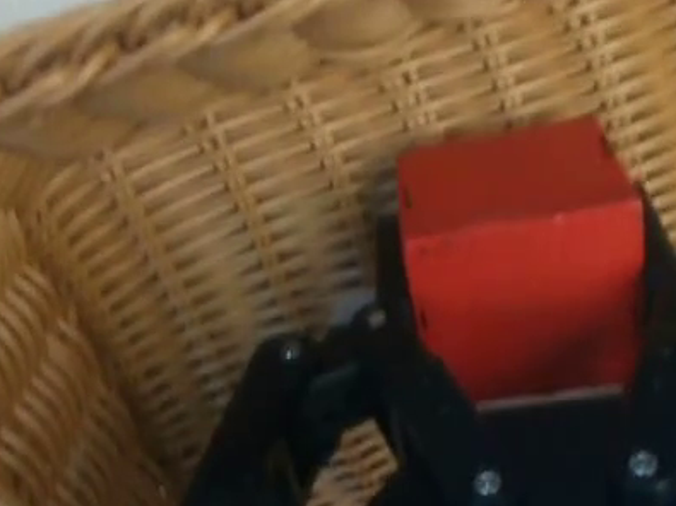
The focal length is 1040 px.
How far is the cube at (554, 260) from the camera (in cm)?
19.3
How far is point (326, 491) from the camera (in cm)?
31.5
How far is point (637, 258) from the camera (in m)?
0.196
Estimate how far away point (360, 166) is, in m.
0.265
